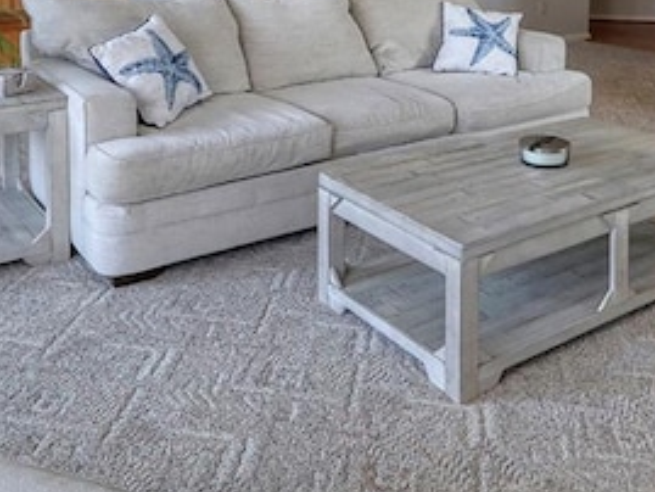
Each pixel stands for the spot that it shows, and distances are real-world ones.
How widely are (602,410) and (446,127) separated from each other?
5.68ft

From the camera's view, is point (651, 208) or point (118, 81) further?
point (118, 81)

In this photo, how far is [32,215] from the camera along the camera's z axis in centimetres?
362

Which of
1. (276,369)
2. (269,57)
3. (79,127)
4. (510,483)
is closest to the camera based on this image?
(510,483)

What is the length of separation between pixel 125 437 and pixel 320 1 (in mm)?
2529

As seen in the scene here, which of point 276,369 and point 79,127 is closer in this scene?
point 276,369

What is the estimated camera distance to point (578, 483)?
84.7 inches

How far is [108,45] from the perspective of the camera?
3.42 meters

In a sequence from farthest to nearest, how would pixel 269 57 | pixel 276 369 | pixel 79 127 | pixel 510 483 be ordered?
pixel 269 57, pixel 79 127, pixel 276 369, pixel 510 483

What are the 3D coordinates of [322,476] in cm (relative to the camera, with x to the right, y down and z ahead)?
(-1, 50, 221)

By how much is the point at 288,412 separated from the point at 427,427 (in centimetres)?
35

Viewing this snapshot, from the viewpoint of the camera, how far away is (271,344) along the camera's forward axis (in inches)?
112

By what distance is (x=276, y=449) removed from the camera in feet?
7.60

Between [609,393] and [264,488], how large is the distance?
0.94 metres

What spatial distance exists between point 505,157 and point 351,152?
73cm

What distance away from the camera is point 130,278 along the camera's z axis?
3.24 metres

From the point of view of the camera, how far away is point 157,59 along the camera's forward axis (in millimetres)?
3409

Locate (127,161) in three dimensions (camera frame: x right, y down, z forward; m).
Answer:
(-0.62, -0.27, 3.08)

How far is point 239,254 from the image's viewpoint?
3.51 metres

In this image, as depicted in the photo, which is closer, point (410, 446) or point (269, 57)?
point (410, 446)

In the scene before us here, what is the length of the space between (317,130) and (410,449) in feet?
4.98

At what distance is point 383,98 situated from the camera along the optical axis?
12.6ft

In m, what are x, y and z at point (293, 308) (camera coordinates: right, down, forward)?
(-0.10, 0.19, 3.07)
